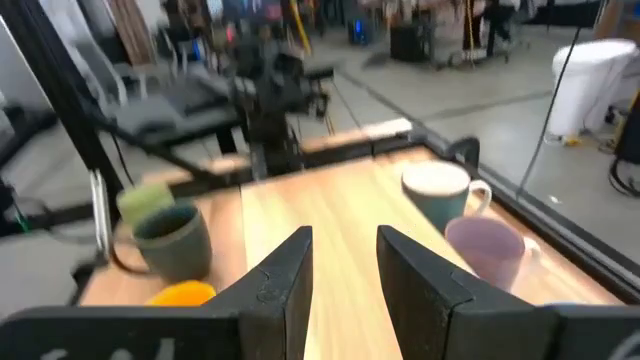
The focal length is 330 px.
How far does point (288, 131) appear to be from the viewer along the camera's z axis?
0.72m

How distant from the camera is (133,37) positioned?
3317mm

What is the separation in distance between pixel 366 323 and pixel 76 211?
29.89 inches

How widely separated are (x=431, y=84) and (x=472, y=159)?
10.880 feet

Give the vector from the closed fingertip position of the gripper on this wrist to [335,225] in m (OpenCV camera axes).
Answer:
(0.009, 0.030, 0.250)

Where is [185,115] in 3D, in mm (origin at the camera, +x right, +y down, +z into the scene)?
(-448, -222, 1104)

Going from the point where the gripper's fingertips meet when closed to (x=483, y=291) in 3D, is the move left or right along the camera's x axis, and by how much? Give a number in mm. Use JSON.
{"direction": "right", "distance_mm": 21}

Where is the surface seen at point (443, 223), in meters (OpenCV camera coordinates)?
(0.177, 0.060, 0.461)

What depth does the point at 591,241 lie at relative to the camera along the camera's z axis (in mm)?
1524

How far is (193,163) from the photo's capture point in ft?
2.37

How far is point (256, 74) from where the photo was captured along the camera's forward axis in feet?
1.70

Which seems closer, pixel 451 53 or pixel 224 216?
pixel 224 216

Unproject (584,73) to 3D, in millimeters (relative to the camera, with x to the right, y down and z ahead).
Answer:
(1756, -709, 2129)

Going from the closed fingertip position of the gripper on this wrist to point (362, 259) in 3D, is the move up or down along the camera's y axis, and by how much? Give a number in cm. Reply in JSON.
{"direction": "down", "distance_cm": 5.6}

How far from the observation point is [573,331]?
0.04 metres

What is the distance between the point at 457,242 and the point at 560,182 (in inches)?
78.04

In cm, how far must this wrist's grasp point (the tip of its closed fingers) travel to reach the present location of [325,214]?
27.1

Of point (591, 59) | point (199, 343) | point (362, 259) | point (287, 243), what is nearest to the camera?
point (199, 343)

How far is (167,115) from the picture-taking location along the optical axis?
1.12 meters

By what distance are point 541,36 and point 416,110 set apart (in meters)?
2.41

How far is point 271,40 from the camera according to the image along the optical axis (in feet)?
1.82

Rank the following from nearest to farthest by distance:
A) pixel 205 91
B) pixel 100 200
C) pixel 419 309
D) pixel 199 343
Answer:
pixel 199 343
pixel 419 309
pixel 100 200
pixel 205 91

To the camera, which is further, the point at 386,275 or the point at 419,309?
the point at 386,275

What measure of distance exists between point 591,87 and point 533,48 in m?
2.85

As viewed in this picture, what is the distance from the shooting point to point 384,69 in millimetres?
4389

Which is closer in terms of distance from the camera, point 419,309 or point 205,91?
point 419,309

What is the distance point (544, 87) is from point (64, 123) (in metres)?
3.91
